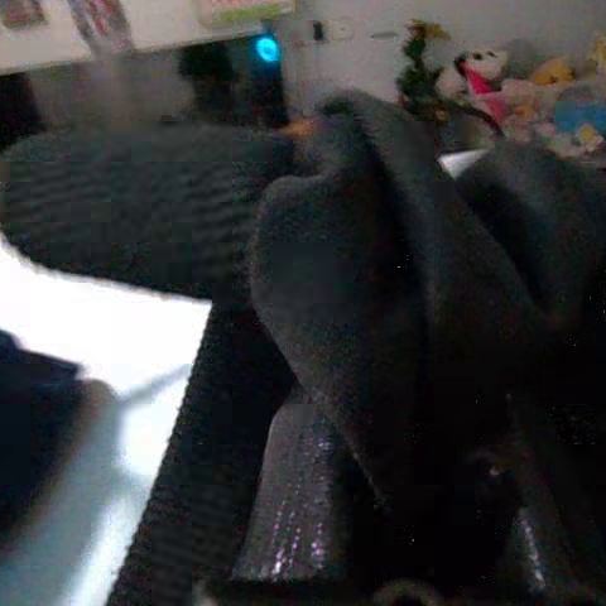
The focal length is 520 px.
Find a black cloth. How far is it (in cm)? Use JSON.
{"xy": [392, 293], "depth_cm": 5.8}
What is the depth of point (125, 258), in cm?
6.5
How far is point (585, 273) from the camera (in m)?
0.069
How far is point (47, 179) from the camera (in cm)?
6.6
